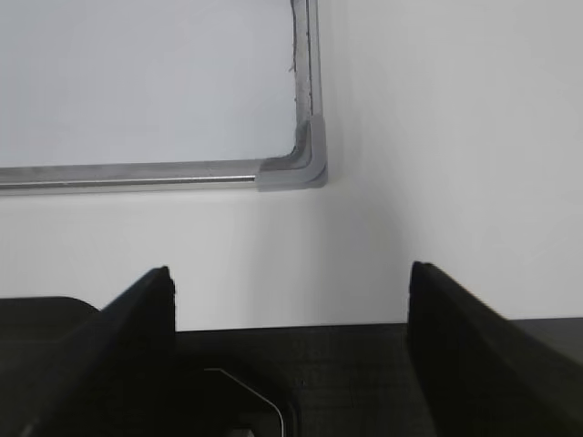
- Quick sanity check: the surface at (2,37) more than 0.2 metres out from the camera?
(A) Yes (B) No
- (A)
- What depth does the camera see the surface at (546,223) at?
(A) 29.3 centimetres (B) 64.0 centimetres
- (A)
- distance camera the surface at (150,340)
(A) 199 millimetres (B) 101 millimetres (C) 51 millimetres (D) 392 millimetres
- (B)
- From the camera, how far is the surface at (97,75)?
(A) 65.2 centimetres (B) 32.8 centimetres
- (B)
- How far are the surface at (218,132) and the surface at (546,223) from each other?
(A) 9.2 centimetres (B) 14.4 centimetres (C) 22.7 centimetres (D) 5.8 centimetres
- (C)
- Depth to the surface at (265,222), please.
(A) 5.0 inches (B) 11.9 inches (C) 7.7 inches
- (B)
